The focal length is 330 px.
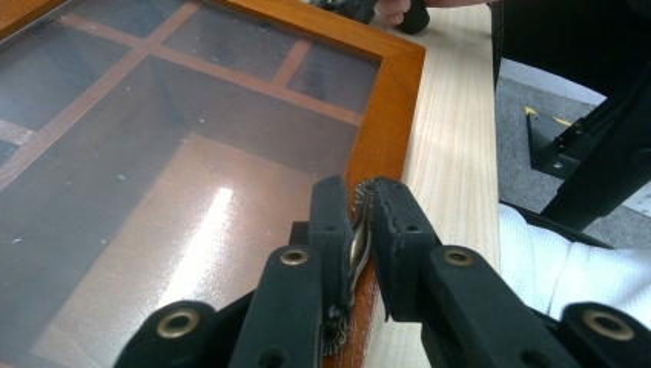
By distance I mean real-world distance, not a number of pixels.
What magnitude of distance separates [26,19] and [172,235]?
0.464ft

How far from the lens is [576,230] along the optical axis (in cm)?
40.1

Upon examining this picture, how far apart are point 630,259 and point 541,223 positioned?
122 millimetres

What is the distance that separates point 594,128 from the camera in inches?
47.29

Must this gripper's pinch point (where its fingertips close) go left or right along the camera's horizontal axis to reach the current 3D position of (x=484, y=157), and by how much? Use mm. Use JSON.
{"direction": "right", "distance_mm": 104}

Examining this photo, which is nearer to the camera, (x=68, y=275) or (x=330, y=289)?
(x=330, y=289)

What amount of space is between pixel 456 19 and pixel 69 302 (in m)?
0.386

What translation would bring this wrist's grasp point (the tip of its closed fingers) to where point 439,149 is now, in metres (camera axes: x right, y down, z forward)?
(0.070, -0.032, 0.119)

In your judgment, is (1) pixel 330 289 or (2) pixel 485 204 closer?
(1) pixel 330 289

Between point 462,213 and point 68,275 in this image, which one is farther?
point 462,213

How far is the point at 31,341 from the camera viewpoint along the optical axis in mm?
97

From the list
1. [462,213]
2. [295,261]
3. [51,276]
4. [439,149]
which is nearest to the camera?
[295,261]

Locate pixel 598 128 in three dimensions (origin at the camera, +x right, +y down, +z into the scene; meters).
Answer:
(0.985, -0.204, 1.196)

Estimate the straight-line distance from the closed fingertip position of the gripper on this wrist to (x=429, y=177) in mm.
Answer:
119

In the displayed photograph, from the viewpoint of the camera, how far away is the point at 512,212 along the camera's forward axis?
296 millimetres

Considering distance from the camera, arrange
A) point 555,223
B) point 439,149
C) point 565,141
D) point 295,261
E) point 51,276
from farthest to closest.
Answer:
point 565,141
point 555,223
point 439,149
point 51,276
point 295,261

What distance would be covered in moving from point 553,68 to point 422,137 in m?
1.508

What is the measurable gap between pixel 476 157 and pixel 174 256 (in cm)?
20.3

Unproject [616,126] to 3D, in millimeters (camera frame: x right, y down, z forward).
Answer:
(298, -59, 339)

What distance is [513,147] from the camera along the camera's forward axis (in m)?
1.337

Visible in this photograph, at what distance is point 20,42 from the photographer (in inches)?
6.69

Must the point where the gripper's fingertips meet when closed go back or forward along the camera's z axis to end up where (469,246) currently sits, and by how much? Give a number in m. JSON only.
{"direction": "forward", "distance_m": 0.079}

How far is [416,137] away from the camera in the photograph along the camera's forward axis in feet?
0.772

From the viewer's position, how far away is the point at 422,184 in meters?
0.212

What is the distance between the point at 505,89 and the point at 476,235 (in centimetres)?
162.6

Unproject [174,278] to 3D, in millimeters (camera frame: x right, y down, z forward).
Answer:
(-58, 36, 127)

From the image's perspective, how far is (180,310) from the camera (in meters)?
0.060
